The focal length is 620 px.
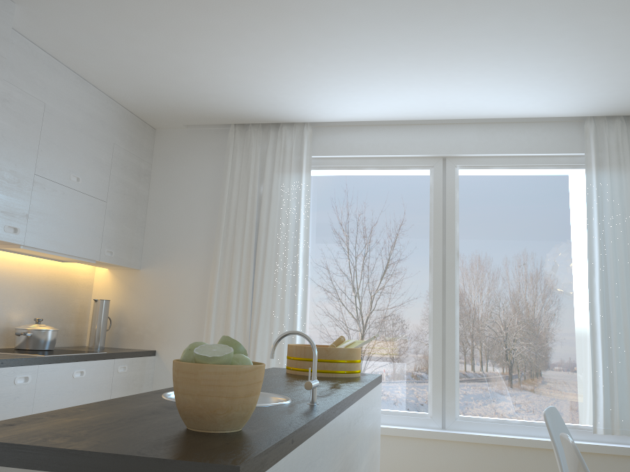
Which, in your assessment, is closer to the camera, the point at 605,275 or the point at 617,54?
the point at 617,54

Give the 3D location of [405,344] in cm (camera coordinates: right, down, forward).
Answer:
(64, 77, 445)

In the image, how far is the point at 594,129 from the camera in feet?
14.0

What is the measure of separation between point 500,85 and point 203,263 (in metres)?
2.50

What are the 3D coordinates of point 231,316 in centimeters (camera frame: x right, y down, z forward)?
(-61, 58, 454)

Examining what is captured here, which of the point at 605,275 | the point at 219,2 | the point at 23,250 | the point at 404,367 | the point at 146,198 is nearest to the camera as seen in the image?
the point at 219,2

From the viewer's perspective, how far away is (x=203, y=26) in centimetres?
319

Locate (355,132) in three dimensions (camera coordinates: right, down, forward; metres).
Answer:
(0.31, -0.79, 4.67)

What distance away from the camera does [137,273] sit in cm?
485

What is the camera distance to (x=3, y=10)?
2951 millimetres

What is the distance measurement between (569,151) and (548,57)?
1158 millimetres

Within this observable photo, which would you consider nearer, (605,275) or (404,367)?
(605,275)

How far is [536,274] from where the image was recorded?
434 cm

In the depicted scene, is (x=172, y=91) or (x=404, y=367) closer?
(x=172, y=91)

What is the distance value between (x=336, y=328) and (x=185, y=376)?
330 centimetres

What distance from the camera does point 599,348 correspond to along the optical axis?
13.3ft

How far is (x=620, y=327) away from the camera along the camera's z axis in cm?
401

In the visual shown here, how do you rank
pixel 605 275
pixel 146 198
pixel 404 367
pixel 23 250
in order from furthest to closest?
1. pixel 146 198
2. pixel 404 367
3. pixel 605 275
4. pixel 23 250

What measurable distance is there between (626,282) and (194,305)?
3.02 meters

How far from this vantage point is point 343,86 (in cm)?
392

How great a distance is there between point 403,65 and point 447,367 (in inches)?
82.6

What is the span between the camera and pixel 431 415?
433cm

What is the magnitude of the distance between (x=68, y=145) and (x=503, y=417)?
3365 millimetres
